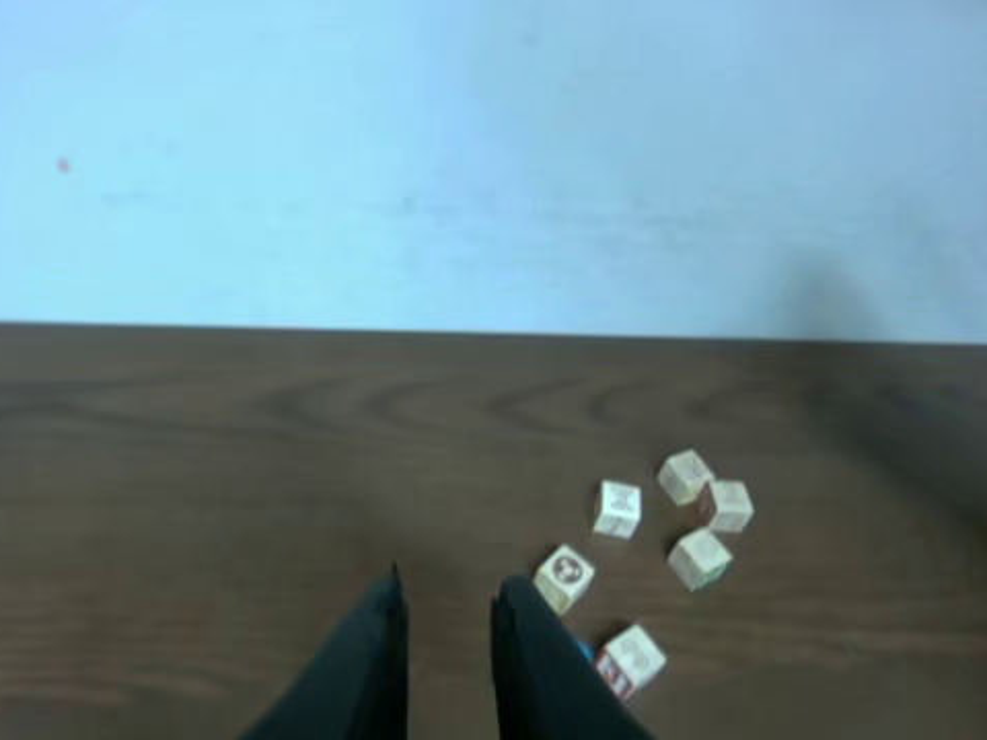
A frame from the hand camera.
Q1. The block at column 700, row 556 — depth? I need it in inches.
A1. 19.4

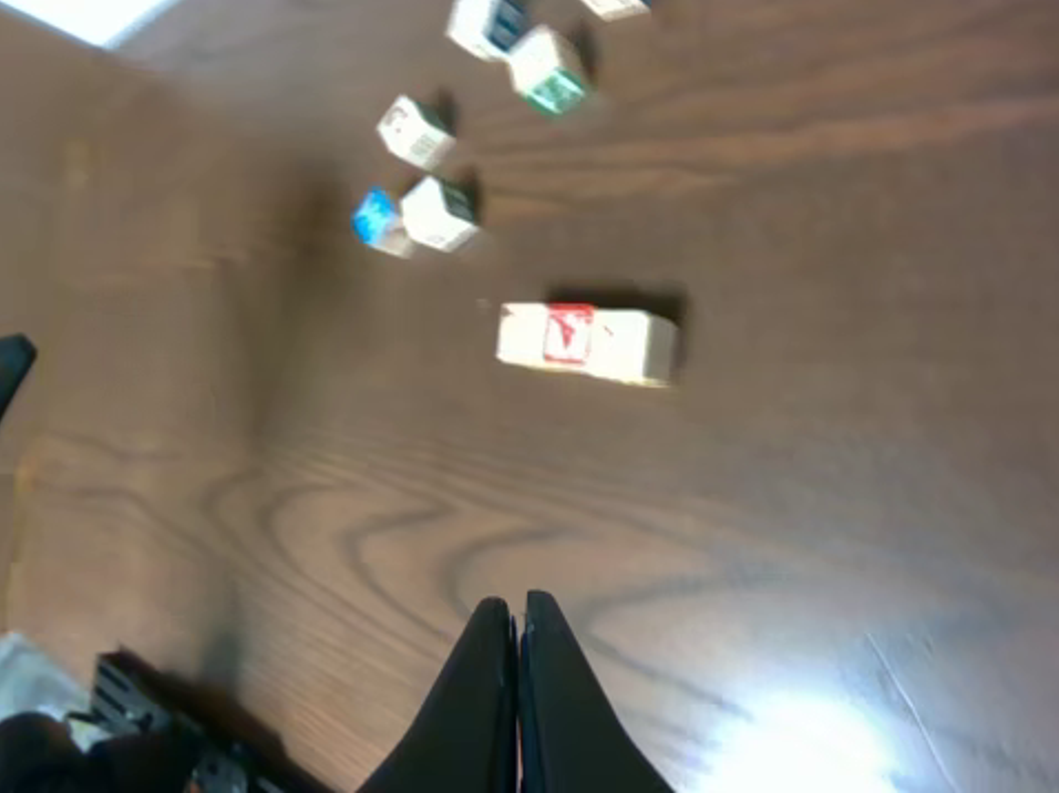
Q2. The block at column 561, row 337 — depth? I need it in inches.
A2. 14.2

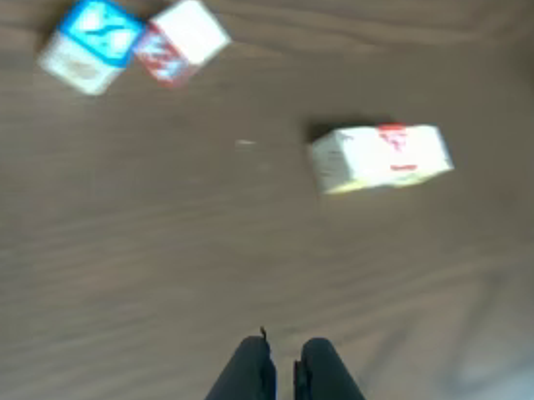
Q3. The pale block at column 185, row 39 — depth? I need it in inches.
A3. 12.5

